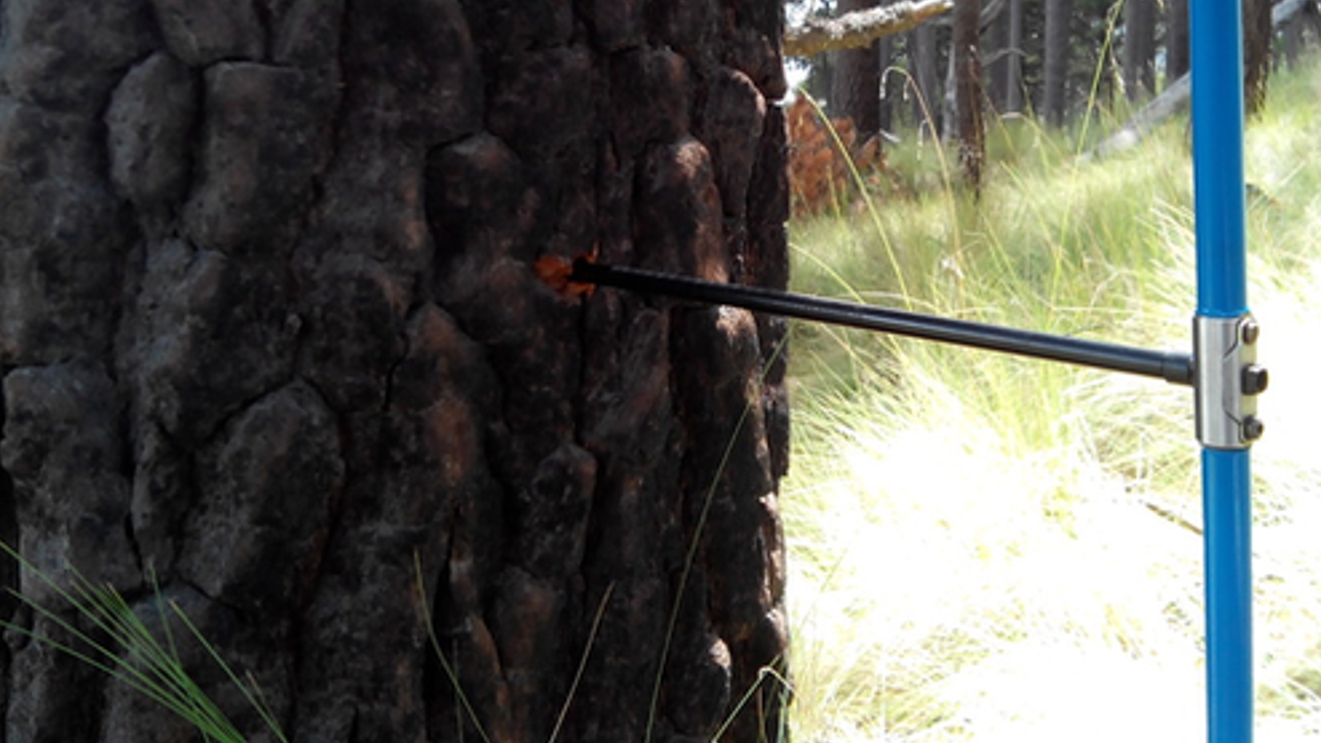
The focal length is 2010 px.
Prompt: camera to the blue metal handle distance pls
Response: Maybe 0.656 m.

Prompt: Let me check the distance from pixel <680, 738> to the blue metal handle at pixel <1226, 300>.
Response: Straight line: 0.251 m.

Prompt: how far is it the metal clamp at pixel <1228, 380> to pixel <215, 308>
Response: Looks like 0.334 m.

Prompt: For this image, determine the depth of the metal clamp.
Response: It's 0.654 m away.

